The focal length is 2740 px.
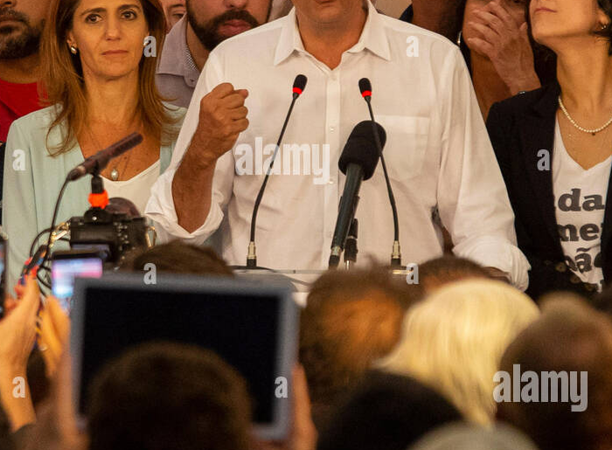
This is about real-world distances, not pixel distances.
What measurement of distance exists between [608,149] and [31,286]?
8.14ft

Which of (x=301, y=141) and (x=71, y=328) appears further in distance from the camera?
(x=301, y=141)

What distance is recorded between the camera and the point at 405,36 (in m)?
8.14

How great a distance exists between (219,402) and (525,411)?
0.57m

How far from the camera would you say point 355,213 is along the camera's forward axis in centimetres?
726

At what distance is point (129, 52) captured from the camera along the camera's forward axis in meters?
8.22

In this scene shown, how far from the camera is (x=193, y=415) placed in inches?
146

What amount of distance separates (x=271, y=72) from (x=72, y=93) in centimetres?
66

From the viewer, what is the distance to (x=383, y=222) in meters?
7.77

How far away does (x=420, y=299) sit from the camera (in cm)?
521

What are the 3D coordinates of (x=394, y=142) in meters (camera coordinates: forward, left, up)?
(7.86, -0.25, 0.24)

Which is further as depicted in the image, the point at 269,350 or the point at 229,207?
the point at 229,207

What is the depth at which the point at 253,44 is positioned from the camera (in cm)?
817

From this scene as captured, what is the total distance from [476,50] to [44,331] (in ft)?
10.4

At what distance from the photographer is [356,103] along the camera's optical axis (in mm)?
7991

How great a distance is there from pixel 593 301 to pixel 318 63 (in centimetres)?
251

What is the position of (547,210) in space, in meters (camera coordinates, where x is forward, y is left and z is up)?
(7.64, -0.67, 0.04)

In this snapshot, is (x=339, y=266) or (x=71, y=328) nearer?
(x=71, y=328)

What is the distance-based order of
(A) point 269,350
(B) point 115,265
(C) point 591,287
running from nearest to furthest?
(A) point 269,350 < (B) point 115,265 < (C) point 591,287

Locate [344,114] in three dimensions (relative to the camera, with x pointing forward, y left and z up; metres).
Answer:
(7.97, -0.11, 0.32)

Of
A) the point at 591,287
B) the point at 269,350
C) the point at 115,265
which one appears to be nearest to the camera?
the point at 269,350

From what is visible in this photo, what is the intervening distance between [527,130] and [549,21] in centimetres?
33

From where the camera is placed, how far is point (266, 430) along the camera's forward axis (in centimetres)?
450
